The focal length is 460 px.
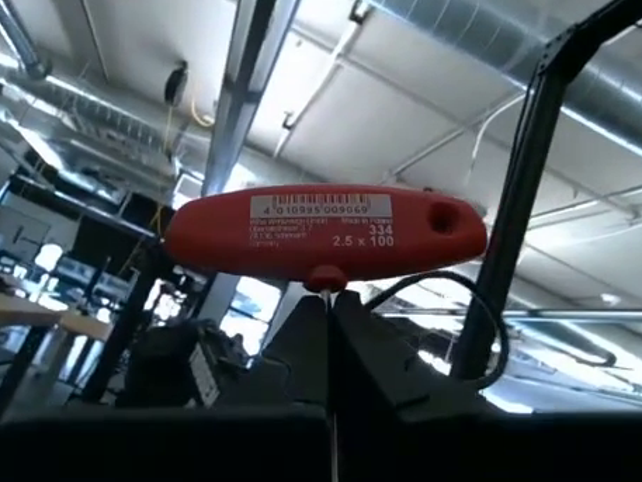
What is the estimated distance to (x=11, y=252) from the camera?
181.52 inches

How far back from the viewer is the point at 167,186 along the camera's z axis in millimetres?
5157

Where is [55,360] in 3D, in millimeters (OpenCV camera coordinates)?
(-2045, 922, 3342)

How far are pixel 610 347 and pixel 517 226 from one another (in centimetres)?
471.4

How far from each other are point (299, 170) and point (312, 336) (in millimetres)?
4420

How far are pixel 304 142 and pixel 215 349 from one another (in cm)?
370.0

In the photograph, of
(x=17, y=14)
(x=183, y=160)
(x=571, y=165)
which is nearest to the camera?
(x=571, y=165)

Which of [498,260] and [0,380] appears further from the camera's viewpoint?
[0,380]

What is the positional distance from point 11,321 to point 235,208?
2.058m

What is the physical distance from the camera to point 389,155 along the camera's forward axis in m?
3.655

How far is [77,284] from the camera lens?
4481 mm

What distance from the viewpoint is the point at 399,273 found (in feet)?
0.380

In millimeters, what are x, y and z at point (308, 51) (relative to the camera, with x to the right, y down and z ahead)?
(-86, -1229, 2946)

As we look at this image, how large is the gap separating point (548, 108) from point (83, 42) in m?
4.264

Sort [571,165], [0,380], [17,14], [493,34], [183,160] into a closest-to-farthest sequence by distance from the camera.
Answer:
[493,34] < [0,380] < [571,165] < [17,14] < [183,160]

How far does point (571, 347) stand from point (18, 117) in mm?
6305

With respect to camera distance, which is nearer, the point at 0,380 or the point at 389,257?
the point at 389,257

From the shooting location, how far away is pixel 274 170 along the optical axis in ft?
14.376

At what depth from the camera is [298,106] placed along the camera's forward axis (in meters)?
3.533

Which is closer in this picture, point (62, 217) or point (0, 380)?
point (0, 380)

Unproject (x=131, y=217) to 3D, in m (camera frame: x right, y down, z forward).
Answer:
(-2.151, -0.269, 5.006)

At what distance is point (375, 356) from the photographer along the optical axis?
0.075 metres

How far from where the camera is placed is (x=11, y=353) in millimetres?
2064
